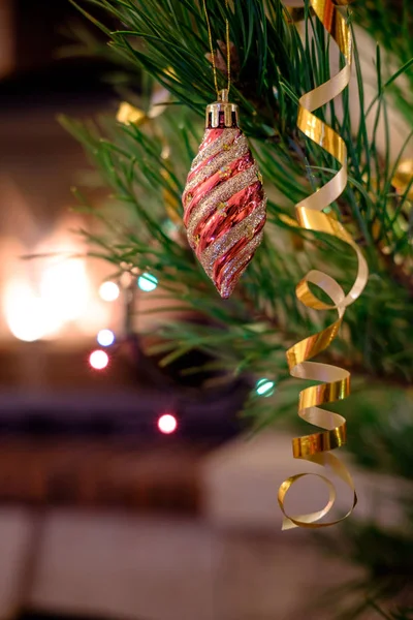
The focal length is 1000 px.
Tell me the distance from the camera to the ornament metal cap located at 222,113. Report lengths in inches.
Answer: It's about 17.6 in away.
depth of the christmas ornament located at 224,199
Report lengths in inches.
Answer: About 17.6 in.
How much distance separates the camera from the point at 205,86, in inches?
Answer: The point at 205,86 sits about 19.2 in away.
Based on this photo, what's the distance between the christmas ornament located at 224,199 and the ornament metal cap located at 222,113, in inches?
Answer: I'd say 1.5 in.
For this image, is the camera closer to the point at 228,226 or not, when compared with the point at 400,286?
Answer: Yes.
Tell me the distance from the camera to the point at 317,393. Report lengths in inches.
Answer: I'd say 17.6 in.
